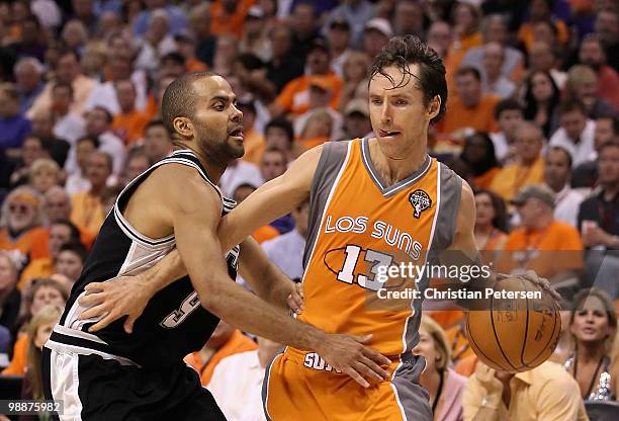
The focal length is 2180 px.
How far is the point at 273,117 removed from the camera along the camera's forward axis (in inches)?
845

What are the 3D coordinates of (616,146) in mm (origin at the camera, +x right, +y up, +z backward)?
(2224, 465, -15766)

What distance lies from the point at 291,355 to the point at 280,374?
88 millimetres

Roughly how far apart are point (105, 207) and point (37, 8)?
11.0 meters

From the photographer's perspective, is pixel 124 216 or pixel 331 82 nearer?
pixel 124 216

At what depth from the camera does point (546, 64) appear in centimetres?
2009

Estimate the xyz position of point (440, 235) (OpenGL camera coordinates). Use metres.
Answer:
(0.48, -0.09, -8.02)

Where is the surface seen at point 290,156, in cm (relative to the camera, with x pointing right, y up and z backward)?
(-16, 47, -1870)

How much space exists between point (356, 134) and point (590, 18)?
15.1 feet

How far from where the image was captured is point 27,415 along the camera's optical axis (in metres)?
11.5

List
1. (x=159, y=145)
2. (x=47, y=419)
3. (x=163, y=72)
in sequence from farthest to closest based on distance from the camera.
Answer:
(x=163, y=72), (x=159, y=145), (x=47, y=419)

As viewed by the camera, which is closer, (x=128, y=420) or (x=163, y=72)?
(x=128, y=420)

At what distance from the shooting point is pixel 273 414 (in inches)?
320

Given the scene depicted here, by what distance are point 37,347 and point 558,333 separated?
14.4 ft

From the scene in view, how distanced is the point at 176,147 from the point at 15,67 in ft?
60.3

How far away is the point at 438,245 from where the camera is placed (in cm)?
805

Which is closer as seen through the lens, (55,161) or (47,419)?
(47,419)

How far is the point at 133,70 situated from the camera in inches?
995

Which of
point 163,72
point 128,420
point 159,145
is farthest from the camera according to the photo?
point 163,72

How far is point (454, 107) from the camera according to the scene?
20.3 metres

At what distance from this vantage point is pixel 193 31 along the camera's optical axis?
2589 cm

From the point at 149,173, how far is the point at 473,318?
1.54m

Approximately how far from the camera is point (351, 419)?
304 inches
